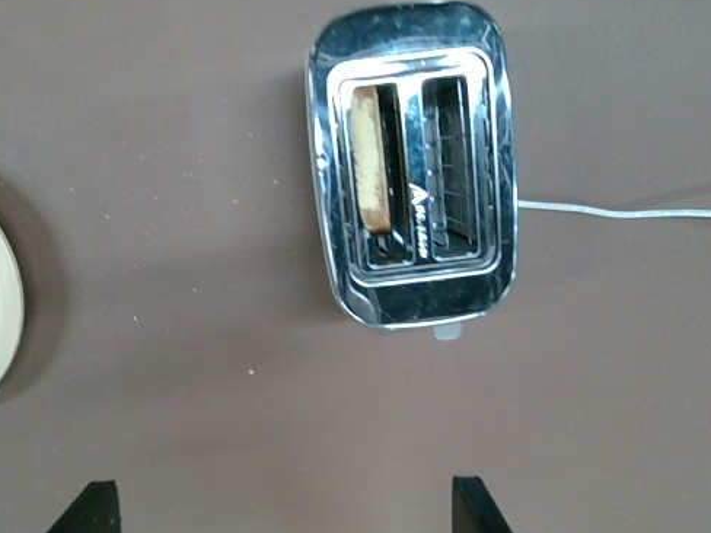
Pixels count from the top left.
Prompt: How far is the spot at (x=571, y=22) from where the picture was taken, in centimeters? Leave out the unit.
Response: 60.1

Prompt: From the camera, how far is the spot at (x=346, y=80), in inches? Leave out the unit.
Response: 16.6

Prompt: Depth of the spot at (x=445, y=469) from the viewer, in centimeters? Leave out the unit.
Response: 68.2

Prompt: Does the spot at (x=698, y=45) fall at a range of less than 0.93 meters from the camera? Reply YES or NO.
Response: YES.

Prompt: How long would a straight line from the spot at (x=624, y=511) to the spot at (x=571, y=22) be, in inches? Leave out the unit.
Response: 22.9

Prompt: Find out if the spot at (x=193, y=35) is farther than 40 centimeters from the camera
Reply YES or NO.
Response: YES.

